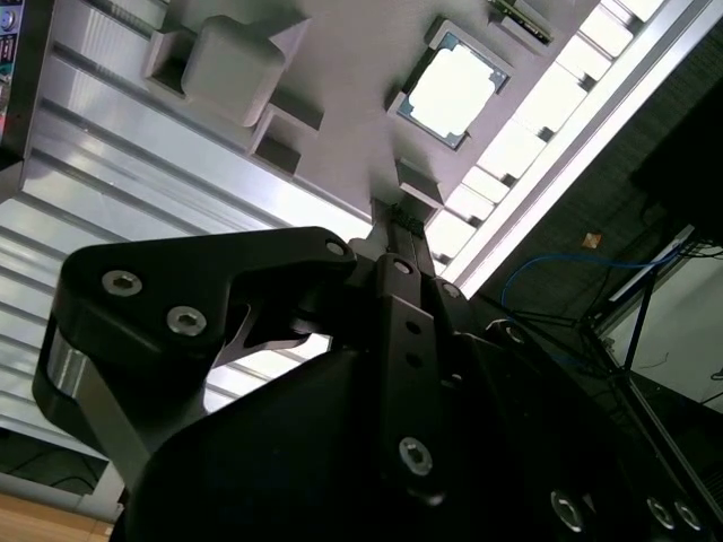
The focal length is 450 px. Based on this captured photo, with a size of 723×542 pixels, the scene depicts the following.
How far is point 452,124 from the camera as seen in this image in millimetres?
289

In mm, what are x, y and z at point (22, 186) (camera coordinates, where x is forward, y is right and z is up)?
(316, -241, 57)

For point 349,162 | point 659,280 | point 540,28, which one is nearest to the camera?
point 540,28

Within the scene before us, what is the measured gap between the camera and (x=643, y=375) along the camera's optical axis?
140.2cm

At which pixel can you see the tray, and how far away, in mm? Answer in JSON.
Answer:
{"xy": [338, 107], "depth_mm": 296}

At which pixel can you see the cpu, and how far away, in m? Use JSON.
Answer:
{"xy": [453, 88], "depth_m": 0.276}

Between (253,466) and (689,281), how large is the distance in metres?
1.440

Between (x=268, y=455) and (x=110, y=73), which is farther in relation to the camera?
(x=110, y=73)

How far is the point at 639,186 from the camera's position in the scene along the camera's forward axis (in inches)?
47.01

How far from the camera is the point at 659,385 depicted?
4.779 ft

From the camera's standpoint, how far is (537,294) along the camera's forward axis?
4.578 feet

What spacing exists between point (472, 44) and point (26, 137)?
0.959ft

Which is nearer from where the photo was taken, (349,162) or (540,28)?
(540,28)

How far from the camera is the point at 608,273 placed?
1.351 m

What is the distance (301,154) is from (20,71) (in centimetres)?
17.5

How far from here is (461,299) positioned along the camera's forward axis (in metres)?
0.135

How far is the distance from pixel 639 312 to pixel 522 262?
0.332m

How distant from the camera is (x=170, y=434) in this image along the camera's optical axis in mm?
71

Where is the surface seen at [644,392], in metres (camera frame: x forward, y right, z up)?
(1.491, 0.958, -0.424)
